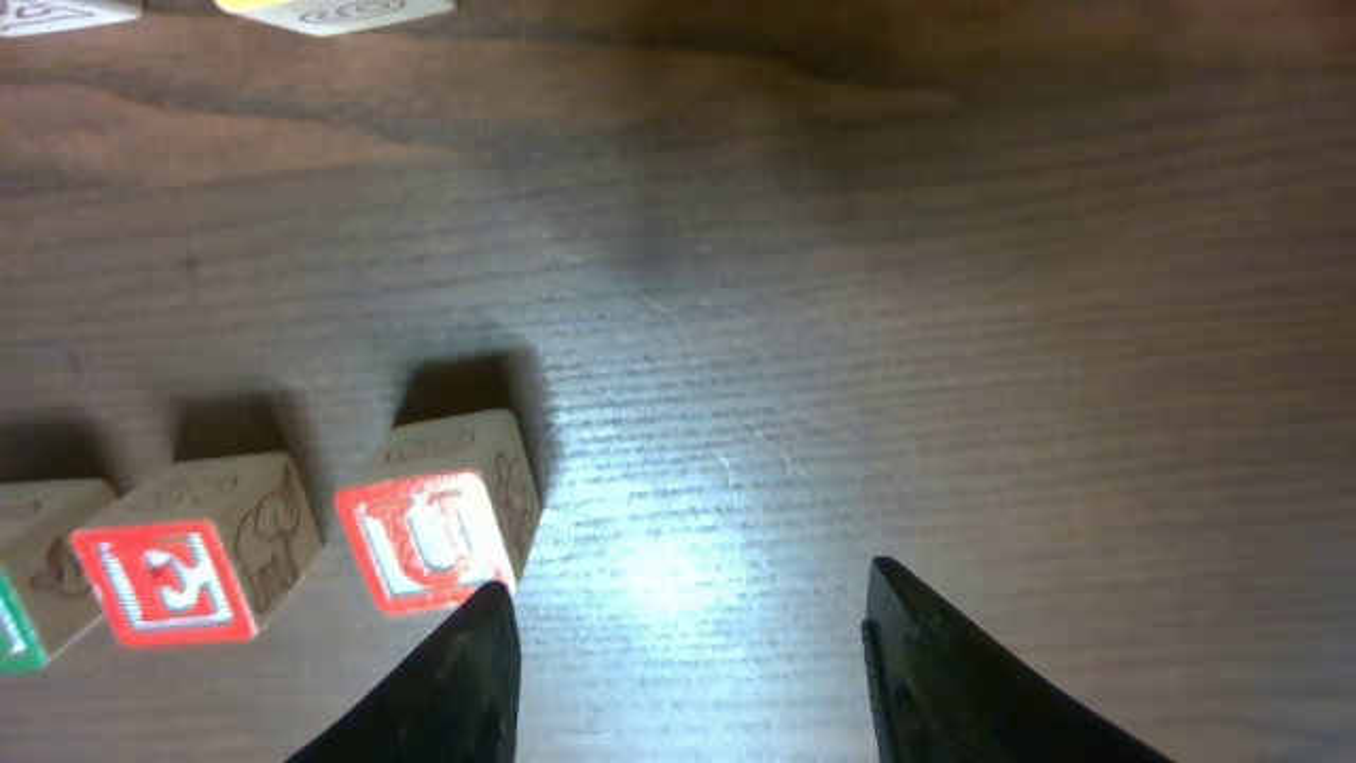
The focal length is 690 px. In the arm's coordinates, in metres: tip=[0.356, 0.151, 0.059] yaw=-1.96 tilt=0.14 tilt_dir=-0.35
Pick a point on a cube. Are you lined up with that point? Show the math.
Cube: pixel (49, 607)
Where the gripper would land: (674, 442)
Gap right in the picture ≈ -0.135 m
Gap up in the picture ≈ -0.029 m
Picture right, in the arm's axes = (cos(yaw), sin(yaw)) = (cos(-1.96), sin(-1.96)) = (-0.379, -0.925)
Picture up, in the arm's axes = (-sin(yaw), cos(yaw)) = (0.925, -0.379)
Move = gap right × picture right + gap up × picture up = -0.135 × (-0.379, -0.925) + (-0.029) × (0.925, -0.379) = (0.024, 0.136) m
Target = tip + move = (0.356, 0.151) + (0.024, 0.136) = (0.380, 0.287) m
Length of the move = √(0.024² + 0.136²) = 0.138 m
Lined up (within 0.02 m)? 0.138 ≥ 0.02, so no
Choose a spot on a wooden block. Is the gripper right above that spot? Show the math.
Wooden block: pixel (195, 552)
Where the gripper would land: (674, 442)
Gap right in the picture ≈ -0.096 m
Gap up in the picture ≈ -0.013 m
Picture right, in the arm's axes = (cos(yaw), sin(yaw)) = (cos(-1.96), sin(-1.96)) = (-0.379, -0.925)
Picture up, in the arm's axes = (-sin(yaw), cos(yaw)) = (0.925, -0.379)
Move = gap right × picture right + gap up × picture up = -0.096 × (-0.379, -0.925) + (-0.013) × (0.925, -0.379) = (0.024, 0.094) m
Target = tip + move = (0.356, 0.151) + (0.024, 0.094) = (0.380, 0.245) m
Length of the move = √(0.024² + 0.094²) = 0.097 m
Lined up (within 0.02 m)? 0.097 ≥ 0.02, so no
